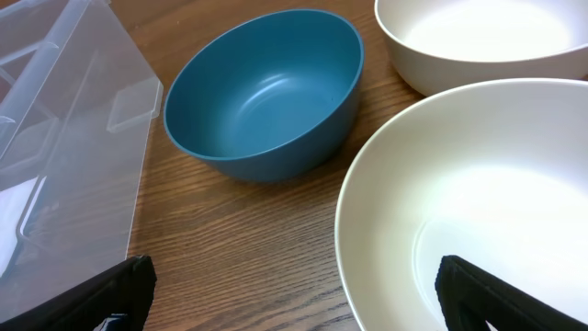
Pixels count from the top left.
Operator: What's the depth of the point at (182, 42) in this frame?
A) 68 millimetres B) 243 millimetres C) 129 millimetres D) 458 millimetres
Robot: D
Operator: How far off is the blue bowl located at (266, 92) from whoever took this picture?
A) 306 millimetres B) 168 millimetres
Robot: A
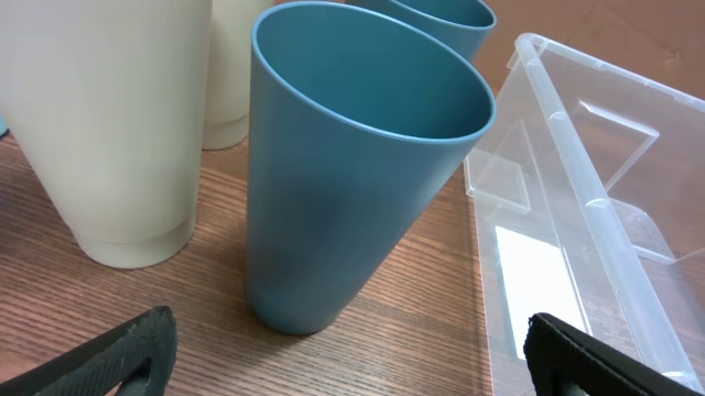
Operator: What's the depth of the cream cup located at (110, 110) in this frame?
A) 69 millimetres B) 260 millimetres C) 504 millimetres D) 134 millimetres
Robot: D
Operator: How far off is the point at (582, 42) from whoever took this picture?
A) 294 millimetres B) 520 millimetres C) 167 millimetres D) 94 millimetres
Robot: B
